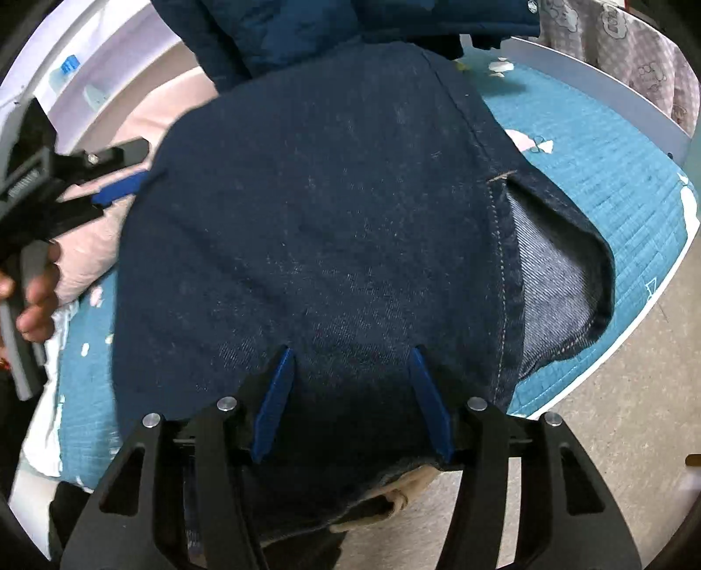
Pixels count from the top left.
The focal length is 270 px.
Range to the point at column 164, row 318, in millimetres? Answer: 132 millimetres
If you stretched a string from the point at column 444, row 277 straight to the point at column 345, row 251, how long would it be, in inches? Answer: 1.8 inches
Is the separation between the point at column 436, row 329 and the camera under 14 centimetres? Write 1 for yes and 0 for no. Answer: 1
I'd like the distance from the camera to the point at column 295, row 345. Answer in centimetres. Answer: 11.6 centimetres
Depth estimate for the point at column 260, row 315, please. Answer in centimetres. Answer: 12.3 centimetres
